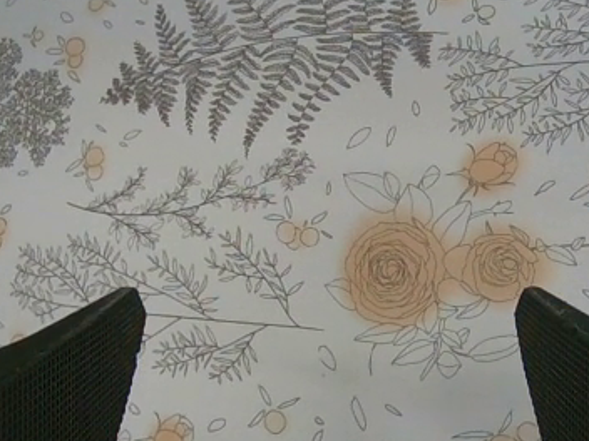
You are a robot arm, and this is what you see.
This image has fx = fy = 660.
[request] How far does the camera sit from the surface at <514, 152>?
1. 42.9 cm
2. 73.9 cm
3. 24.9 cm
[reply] 3. 24.9 cm
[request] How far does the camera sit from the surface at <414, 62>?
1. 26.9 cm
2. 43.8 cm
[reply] 1. 26.9 cm
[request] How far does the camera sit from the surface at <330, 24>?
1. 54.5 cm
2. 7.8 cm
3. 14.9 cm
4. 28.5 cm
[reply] 4. 28.5 cm
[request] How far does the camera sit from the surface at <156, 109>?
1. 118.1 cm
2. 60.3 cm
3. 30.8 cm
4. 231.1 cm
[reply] 3. 30.8 cm
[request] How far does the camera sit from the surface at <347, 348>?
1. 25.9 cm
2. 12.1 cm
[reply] 1. 25.9 cm
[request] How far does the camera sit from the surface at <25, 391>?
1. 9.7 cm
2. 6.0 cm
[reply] 1. 9.7 cm
